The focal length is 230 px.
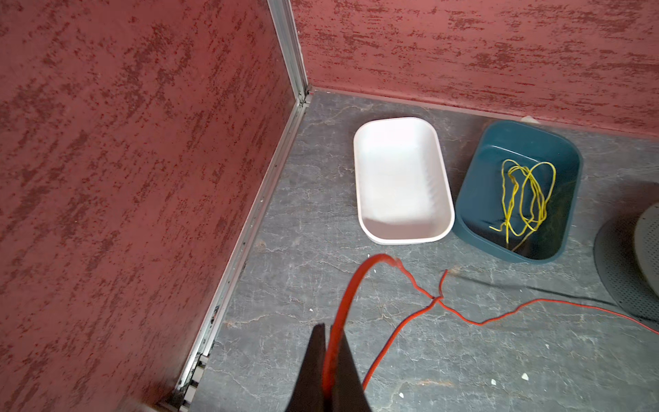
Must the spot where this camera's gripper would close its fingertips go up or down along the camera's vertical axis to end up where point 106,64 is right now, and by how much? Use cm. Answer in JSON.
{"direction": "up", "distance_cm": 18.7}

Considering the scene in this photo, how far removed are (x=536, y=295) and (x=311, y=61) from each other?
26.00 inches

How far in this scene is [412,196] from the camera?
48.1cm

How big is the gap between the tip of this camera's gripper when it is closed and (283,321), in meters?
0.376

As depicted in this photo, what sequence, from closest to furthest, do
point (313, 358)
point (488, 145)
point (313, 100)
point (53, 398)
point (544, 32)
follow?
1. point (313, 358)
2. point (53, 398)
3. point (544, 32)
4. point (488, 145)
5. point (313, 100)

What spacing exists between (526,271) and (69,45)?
2.197 feet

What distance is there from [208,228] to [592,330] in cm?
67.0

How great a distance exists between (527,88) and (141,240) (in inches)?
29.28

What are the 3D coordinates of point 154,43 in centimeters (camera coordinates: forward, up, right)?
(27.8, 18.2, -20.8)

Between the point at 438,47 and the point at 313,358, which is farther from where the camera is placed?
the point at 438,47

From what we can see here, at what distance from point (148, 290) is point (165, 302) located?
0.048 m

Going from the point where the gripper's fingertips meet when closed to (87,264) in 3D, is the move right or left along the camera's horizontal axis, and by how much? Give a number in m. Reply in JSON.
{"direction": "left", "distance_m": 0.271}

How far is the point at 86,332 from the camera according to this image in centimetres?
27.7

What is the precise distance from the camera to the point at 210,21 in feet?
1.142

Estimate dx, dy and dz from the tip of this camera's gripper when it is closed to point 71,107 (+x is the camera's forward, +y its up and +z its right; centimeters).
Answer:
(12.7, 13.7, -24.3)

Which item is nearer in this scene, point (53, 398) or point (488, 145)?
point (53, 398)

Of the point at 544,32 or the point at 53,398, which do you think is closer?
the point at 53,398

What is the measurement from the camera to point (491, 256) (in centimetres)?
42.7

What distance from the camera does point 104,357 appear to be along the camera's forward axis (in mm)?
304

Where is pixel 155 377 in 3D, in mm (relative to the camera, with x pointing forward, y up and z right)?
(397, -278, -295)

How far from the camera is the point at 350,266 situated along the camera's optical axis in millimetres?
450

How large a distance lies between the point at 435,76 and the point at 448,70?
26 millimetres

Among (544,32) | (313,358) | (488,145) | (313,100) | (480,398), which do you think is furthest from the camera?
(313,100)

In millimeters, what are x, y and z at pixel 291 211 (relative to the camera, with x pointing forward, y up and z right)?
(507, -14, -77)

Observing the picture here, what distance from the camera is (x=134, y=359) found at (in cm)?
35.0

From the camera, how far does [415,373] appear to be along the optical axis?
37.7cm

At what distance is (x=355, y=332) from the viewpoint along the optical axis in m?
0.409
